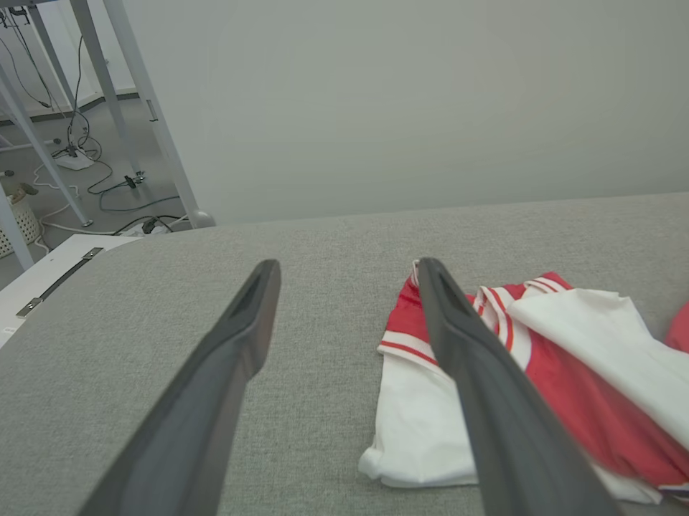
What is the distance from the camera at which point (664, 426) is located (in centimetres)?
15.3

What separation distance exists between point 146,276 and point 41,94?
8.279 ft

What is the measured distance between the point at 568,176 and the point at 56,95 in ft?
8.962

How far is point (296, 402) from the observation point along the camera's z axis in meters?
0.219

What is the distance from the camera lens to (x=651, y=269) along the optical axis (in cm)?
28.2

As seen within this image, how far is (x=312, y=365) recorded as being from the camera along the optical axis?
0.238 m

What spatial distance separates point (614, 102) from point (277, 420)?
62.1cm

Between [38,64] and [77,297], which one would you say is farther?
[38,64]

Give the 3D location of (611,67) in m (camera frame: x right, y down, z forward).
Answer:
(0.372, -0.267, 0.474)

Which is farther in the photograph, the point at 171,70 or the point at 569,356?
the point at 171,70

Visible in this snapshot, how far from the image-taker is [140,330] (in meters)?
0.282

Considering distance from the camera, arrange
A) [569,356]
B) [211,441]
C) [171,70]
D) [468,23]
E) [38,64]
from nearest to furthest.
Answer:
1. [211,441]
2. [569,356]
3. [468,23]
4. [171,70]
5. [38,64]

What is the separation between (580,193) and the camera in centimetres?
59.9

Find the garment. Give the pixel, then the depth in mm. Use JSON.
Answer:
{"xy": [565, 373], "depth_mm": 184}

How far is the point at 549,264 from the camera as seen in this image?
0.296m

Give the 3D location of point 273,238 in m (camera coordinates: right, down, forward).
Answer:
(-0.076, -0.022, 0.373)

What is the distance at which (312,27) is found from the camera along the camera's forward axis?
0.462m

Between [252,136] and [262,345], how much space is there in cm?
54.8
